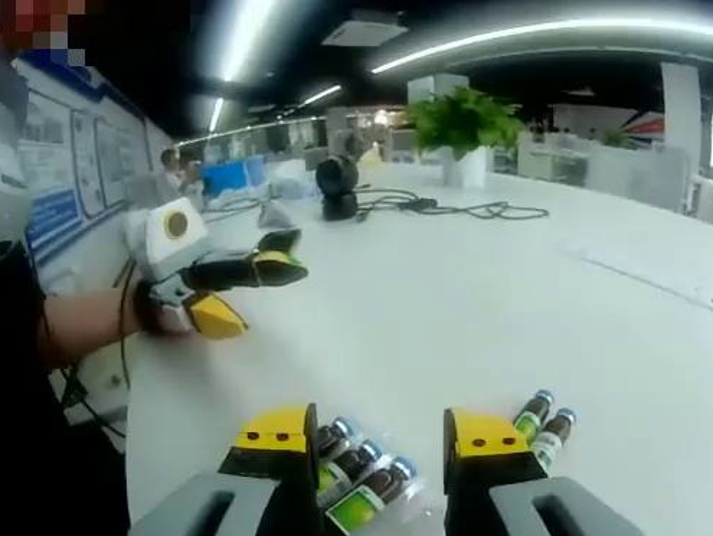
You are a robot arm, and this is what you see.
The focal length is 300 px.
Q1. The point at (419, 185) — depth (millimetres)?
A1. 969 mm

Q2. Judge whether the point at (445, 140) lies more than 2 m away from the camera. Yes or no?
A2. No

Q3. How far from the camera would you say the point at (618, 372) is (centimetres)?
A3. 17.2 cm

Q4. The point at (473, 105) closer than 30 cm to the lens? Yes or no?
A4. No

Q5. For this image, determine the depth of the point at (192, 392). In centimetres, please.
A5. 22.9 cm

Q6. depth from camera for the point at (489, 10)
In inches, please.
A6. 102.5 in

